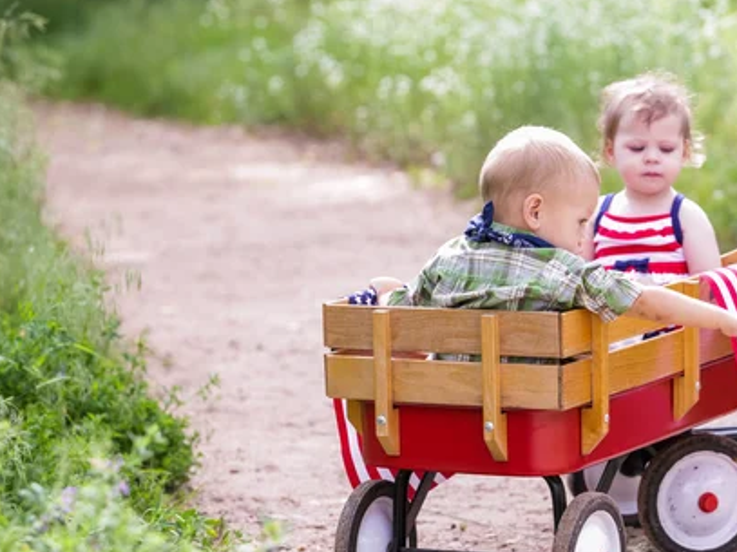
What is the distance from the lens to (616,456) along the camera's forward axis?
25.5 ft

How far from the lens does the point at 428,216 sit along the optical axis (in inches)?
788

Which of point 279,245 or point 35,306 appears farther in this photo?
point 279,245

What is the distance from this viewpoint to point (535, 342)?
699 centimetres

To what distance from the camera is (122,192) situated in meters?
22.9

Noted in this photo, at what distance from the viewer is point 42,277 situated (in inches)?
434

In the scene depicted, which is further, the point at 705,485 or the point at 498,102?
the point at 498,102

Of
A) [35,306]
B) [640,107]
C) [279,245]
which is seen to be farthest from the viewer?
[279,245]

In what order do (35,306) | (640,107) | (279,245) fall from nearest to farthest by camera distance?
(640,107) < (35,306) < (279,245)

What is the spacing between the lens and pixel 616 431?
24.8ft

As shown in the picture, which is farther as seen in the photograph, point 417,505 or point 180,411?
point 180,411

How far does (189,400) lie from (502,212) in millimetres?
4484

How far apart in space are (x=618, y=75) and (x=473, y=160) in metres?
2.26

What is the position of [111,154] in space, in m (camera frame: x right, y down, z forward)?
(-2.38, -1.12, 26.72)

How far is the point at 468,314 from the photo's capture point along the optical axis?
23.4 ft

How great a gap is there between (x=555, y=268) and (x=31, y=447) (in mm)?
1878

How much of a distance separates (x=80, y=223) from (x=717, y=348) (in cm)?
1216

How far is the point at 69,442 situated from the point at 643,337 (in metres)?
1.78

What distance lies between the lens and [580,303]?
7.18m

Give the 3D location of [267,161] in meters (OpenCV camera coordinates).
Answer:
(-0.89, -1.00, 25.32)

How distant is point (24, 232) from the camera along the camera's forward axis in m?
11.6

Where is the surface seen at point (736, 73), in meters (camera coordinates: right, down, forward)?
(2.44, -1.35, 19.14)

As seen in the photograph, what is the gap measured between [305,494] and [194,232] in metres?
9.99
